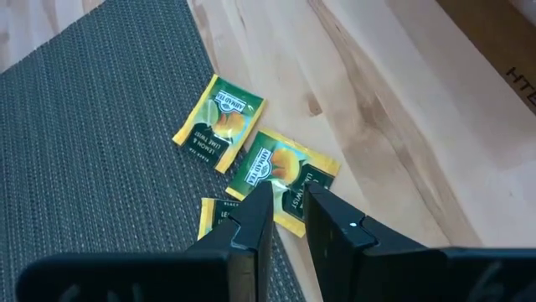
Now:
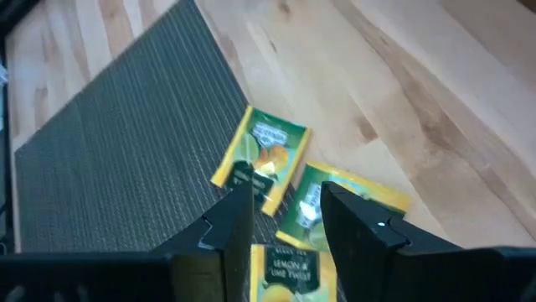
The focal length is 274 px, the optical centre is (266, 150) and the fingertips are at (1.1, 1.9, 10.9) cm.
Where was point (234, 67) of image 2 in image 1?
[205, 36]
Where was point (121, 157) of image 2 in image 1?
[86, 110]
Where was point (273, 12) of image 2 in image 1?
out of view
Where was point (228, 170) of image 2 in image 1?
[189, 131]
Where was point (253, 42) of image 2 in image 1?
[225, 14]
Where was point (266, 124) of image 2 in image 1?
[228, 93]
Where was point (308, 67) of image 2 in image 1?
[271, 44]
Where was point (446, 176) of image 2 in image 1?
[371, 149]
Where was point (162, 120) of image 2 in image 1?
[131, 79]
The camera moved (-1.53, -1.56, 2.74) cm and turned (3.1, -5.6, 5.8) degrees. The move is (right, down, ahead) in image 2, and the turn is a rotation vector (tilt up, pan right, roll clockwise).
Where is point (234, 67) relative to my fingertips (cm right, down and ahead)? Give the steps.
Same point in image 1: (205, 36)
Lens distortion: small, but there's too little parallax to triangulate reliably
Estimated depth ≈ 27.0 cm
Right of the camera = (x - centre x) · depth / focal length = (234 - 266) · 27.0 / 274 = -3.2 cm
Down from the camera = (y - centre y) · depth / focal length = (67 - 150) · 27.0 / 274 = -8.2 cm
Offset = (right, down, depth) - fingertips = (-3.2, -8.2, 27.0) - (1.1, 1.9, 10.9) = (-4.3, -10.1, 16.1) cm
Between the fingers? no
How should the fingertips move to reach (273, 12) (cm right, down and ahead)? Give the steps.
Same point in image 1: out of view, so can't triangulate
Estimated depth ≈ 26.6 cm
Right of the camera = (x - centre x) · depth / focal length = (273 - 266) · 26.6 / 274 = 0.7 cm
Down from the camera = (y - centre y) · depth / focal length = (12 - 150) · 26.6 / 274 = -13.4 cm
Offset = (right, down, depth) - fingertips = (0.7, -13.4, 26.6) - (1.1, 1.9, 10.9) = (-0.4, -15.3, 15.7) cm
Between the fingers? no
